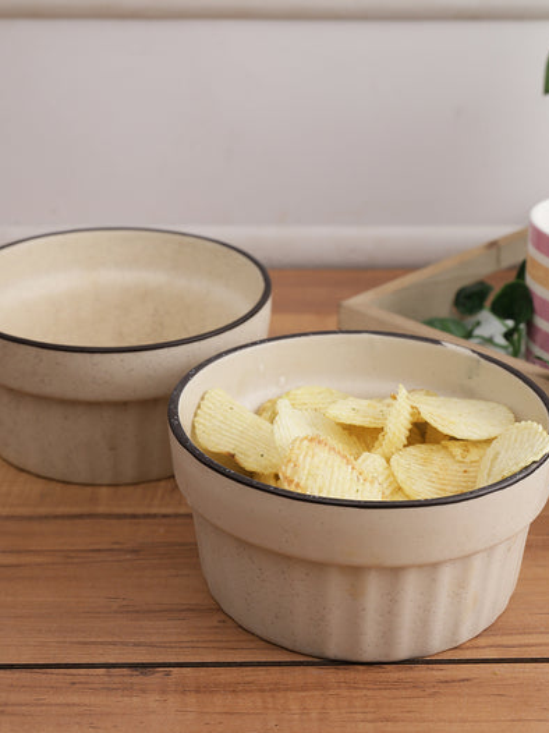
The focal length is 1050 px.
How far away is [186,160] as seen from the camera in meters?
1.01

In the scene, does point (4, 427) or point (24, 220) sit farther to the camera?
point (24, 220)

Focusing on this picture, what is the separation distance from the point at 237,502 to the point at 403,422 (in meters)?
0.12

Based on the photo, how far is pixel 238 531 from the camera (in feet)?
1.55

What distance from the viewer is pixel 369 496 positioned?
48cm

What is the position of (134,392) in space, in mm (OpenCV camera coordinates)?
(-80, 15, 600)

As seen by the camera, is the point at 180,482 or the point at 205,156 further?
the point at 205,156

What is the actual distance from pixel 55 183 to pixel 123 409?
0.46 meters

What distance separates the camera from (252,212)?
104 centimetres

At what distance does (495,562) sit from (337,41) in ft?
2.05

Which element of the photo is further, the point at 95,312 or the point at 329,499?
the point at 95,312

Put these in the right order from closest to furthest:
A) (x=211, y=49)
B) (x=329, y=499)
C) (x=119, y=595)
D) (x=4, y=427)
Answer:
(x=329, y=499)
(x=119, y=595)
(x=4, y=427)
(x=211, y=49)

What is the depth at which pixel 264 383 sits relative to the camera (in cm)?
61

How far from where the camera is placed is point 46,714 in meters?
0.46

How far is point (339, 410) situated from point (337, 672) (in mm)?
140

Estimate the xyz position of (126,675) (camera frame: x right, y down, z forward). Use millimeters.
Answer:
(-69, 143, 485)

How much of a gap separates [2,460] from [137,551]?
0.14m

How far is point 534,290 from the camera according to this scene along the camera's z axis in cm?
71

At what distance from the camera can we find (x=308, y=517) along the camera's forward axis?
45 cm

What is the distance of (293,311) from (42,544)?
40 cm

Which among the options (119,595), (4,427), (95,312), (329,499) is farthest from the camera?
(95,312)

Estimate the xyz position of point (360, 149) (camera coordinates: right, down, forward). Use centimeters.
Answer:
(8, -21, 102)

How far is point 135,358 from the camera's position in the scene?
0.59 meters
